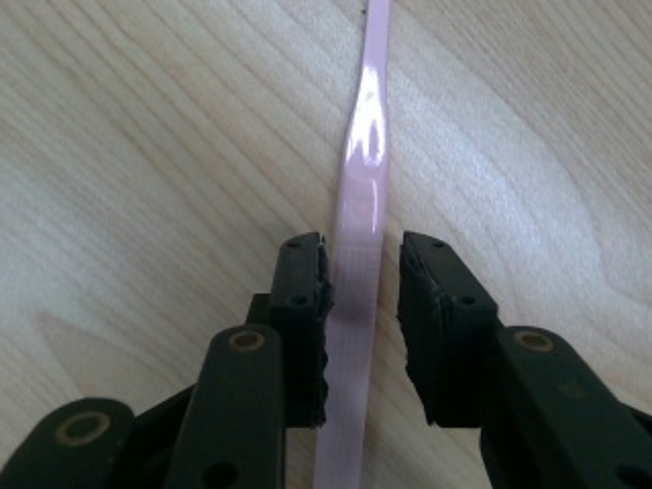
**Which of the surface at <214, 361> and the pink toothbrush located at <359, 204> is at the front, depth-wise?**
I'd say the surface at <214, 361>.

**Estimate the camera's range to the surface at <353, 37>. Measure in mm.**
It's 117 mm away.

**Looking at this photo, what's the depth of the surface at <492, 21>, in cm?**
Roughly 11.5 cm.

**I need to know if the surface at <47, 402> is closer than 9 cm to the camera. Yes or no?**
No.

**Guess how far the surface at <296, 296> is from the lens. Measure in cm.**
7.5 cm from the camera.

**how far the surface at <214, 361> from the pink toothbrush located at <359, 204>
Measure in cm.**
~6.5 cm

